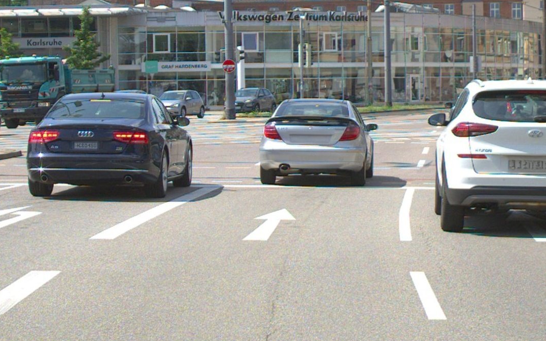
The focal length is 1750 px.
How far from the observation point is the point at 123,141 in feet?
76.2

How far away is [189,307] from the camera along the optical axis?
40.9 ft

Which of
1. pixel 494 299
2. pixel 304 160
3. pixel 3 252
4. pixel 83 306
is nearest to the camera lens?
pixel 83 306

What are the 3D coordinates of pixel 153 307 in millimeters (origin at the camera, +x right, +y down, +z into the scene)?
(-856, 965, 12516)

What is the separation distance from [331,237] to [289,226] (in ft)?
3.81

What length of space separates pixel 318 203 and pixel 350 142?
11.4ft

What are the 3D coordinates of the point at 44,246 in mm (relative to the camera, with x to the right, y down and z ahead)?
(-2191, 723, 16789)

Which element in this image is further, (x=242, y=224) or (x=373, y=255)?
(x=242, y=224)

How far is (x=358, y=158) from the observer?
27046 mm

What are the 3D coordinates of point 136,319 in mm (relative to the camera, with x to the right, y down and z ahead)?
(-903, 978, 11606)

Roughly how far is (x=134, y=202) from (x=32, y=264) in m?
8.51

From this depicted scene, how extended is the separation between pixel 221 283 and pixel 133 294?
114 cm

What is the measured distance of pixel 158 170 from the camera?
928 inches

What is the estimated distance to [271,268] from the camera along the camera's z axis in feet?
49.5

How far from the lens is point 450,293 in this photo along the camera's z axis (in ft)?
44.0

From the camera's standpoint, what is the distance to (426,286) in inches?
546

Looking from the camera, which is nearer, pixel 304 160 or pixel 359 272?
pixel 359 272

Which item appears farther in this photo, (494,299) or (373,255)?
(373,255)

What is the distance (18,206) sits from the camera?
22.3m

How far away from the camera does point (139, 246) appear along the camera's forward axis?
16.9 metres

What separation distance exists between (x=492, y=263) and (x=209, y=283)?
9.97 ft

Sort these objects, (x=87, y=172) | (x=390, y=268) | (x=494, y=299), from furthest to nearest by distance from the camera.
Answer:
1. (x=87, y=172)
2. (x=390, y=268)
3. (x=494, y=299)

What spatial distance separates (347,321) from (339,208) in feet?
36.2
